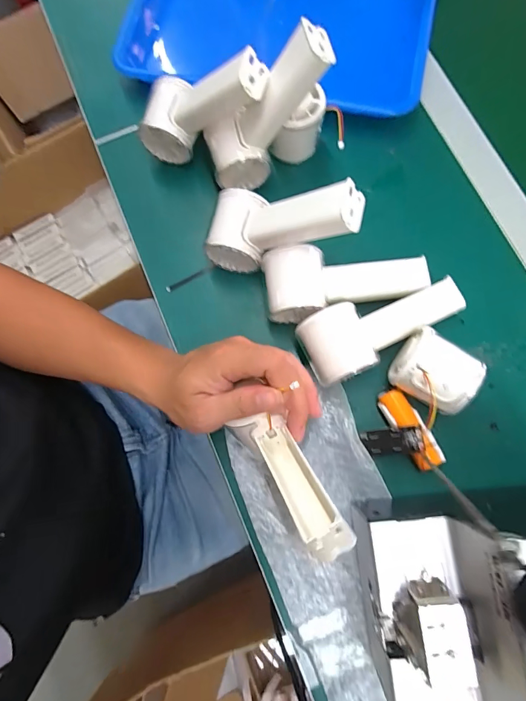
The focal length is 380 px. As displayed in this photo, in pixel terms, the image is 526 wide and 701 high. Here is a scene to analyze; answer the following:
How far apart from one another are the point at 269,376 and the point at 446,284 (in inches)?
7.91

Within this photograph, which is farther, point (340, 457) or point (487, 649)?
point (340, 457)

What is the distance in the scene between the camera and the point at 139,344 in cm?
34.5

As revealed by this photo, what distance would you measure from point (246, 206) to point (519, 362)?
0.293 metres

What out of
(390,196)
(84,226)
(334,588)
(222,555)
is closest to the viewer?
(334,588)

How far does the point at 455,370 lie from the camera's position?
31.7cm

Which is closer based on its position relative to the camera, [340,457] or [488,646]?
[488,646]

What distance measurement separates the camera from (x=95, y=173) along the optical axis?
86.3 cm

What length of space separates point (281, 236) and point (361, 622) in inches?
13.07

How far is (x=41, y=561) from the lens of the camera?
287 millimetres

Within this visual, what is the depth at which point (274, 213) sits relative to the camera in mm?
331

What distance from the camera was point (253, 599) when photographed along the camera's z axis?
3.054 ft

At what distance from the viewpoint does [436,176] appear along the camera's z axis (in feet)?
1.349

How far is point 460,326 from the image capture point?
37.0 cm

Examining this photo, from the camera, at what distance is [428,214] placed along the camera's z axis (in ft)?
1.350

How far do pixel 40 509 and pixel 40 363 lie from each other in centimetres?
12.6

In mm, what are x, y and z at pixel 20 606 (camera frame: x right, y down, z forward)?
(-164, 173, 260)

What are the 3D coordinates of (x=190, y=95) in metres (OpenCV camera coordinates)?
(-0.068, -0.238, 0.360)

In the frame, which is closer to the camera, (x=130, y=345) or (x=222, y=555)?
(x=130, y=345)

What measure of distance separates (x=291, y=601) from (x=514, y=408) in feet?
0.859

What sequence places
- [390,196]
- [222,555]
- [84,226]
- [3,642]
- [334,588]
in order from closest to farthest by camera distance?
[3,642], [334,588], [390,196], [222,555], [84,226]

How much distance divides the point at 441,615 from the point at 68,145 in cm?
96.2

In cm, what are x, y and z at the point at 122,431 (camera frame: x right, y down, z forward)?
(-16.7, 9.6, 45.6)
